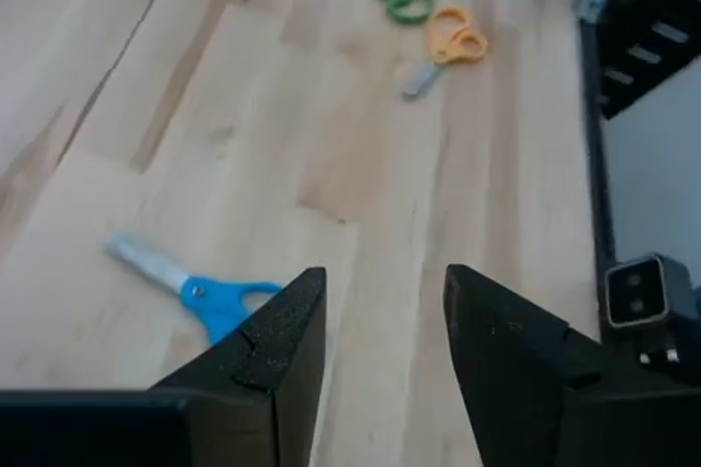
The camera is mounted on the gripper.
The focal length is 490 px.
**Question:** How do I reposition the tool tip sideways and up or down so it's aimed at the blue scissors at pixel 211,299? Tell me briefly.
**Answer:** Approximately 8 cm left and 8 cm down.

**Question:** Check the distance from my fingertips to the orange scissors at pixel 456,39. Tell me briefly.
**Answer:** approx 35 cm

**Question:** How far forward is the blue scissors at pixel 211,299, measured from the fingertips along where the gripper points? Tell me briefly.
**Answer:** 13 cm or so.

